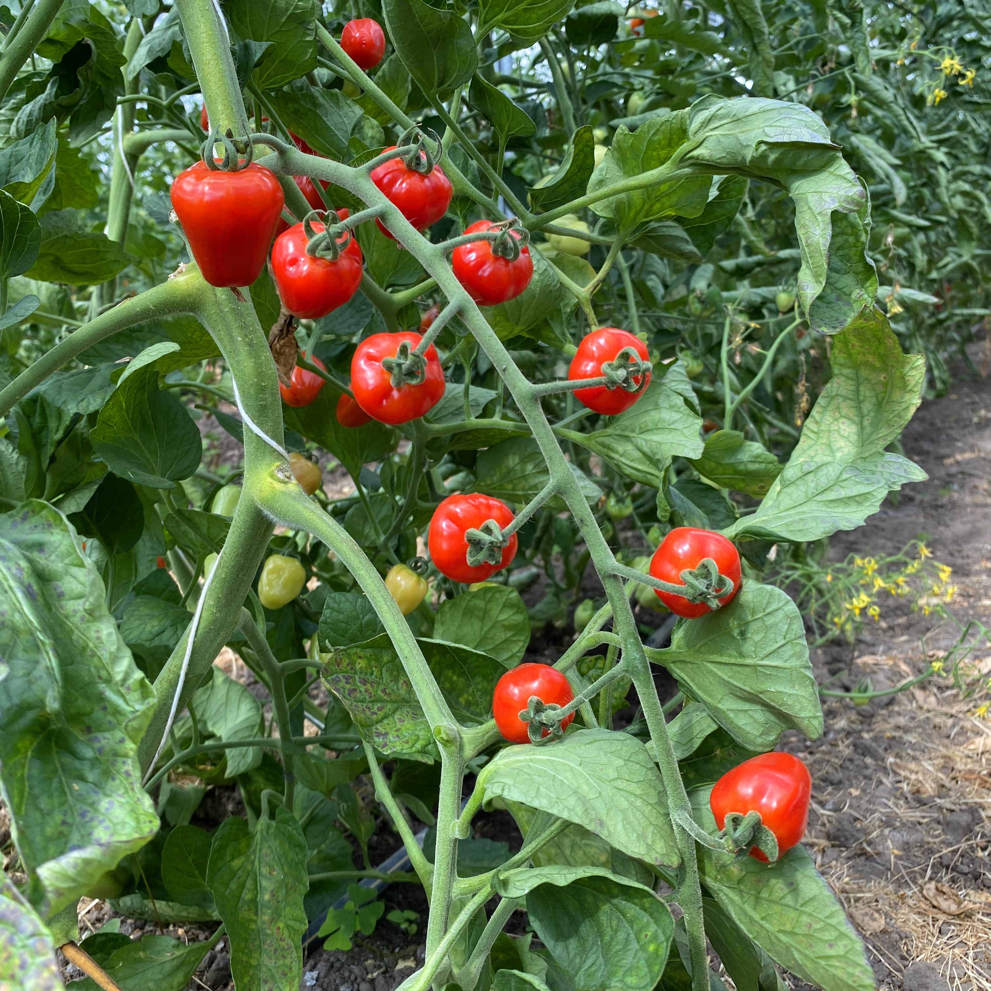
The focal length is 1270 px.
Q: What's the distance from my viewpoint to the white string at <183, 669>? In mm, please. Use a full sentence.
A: The camera is separated from the white string at <183, 669> by 416 millimeters.
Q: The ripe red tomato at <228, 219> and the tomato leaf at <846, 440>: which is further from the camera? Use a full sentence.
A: Depth comparison of the ripe red tomato at <228, 219> and the tomato leaf at <846, 440>: the farther is the tomato leaf.
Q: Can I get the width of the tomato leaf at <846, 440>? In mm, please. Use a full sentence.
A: The span of the tomato leaf at <846, 440> from edge to edge is 44 millimeters.
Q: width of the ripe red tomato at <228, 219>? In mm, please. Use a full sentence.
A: The width across the ripe red tomato at <228, 219> works out to 34 millimeters.
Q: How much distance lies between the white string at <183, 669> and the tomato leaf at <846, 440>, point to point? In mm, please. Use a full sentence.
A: The distance separating the white string at <183, 669> and the tomato leaf at <846, 440> is roughly 238 millimeters.
